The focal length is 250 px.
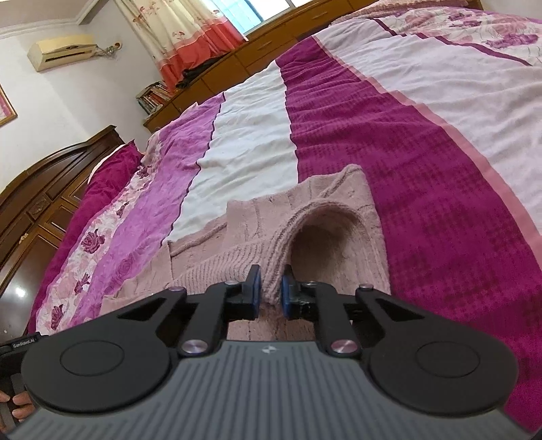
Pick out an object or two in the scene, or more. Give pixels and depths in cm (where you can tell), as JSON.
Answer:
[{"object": "low wooden cabinet", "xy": [257, 57], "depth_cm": 193.4}, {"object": "wooden headboard", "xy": [40, 189]}]

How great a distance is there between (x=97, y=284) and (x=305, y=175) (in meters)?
0.613

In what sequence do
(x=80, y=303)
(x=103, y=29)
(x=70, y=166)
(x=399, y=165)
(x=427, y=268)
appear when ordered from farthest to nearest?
(x=103, y=29) → (x=70, y=166) → (x=80, y=303) → (x=399, y=165) → (x=427, y=268)

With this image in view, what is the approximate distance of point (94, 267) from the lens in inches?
26.90

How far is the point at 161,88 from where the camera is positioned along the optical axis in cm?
228.6

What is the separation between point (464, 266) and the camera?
0.124m

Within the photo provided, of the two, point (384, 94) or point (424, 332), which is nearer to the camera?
point (424, 332)

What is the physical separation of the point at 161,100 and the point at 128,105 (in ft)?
1.201

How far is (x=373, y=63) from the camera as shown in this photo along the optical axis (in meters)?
0.458

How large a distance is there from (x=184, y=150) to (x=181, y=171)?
13.7cm

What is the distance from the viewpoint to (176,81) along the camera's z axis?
2167 millimetres

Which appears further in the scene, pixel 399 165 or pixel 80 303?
pixel 80 303

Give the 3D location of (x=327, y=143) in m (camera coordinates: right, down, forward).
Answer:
(0.078, -0.093, 0.332)

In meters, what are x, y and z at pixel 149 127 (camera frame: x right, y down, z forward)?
(-1.264, -0.880, 2.338)

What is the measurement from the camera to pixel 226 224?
338mm

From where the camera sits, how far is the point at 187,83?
2.088 meters

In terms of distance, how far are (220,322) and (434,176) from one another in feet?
0.672

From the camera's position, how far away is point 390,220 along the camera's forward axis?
19.2 cm
